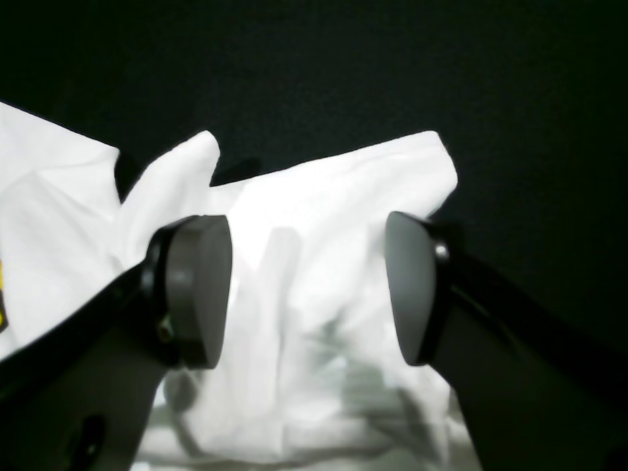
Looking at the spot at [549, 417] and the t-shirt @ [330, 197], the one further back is the t-shirt @ [330, 197].
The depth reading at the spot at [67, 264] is 152 mm.
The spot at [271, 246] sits 167 mm from the camera.
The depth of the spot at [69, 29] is 229 mm.
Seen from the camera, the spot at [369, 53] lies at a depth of 212 mm.
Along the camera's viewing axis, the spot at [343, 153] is 192 mm out.
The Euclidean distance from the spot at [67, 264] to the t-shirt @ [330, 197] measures 120 mm.
